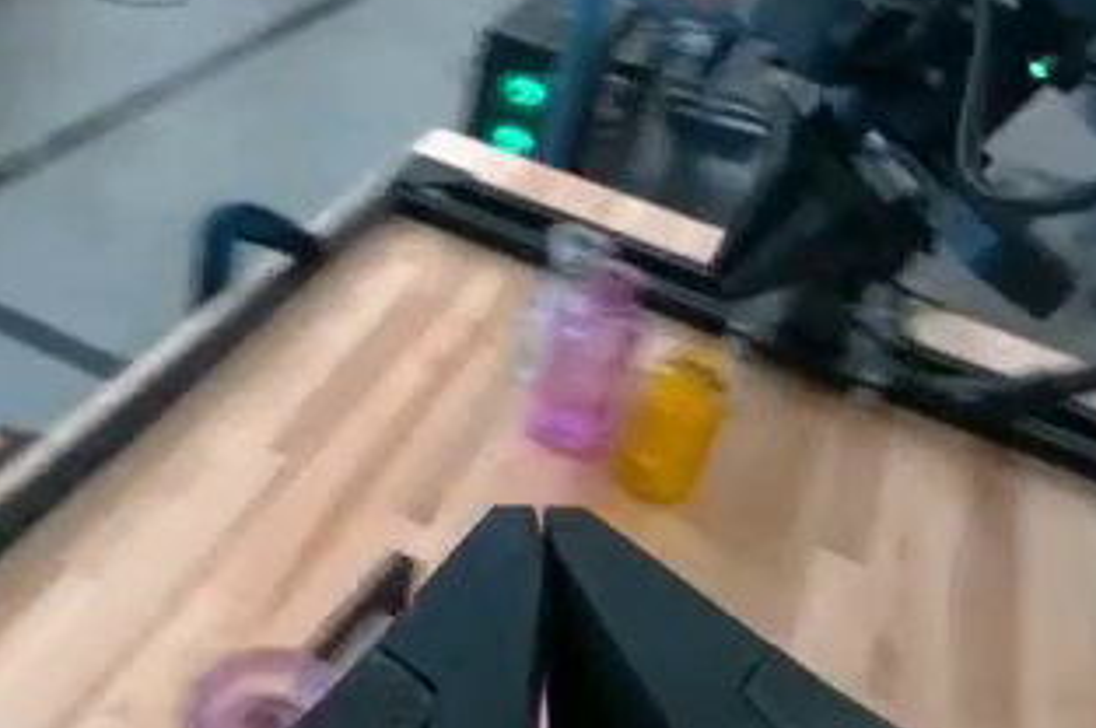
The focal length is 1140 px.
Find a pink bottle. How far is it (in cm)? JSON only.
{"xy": [593, 320], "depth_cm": 73.0}
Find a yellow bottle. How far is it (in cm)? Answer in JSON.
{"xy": [677, 414], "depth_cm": 71.4}
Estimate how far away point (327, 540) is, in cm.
66.5
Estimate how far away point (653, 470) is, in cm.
73.6
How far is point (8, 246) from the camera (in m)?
2.364
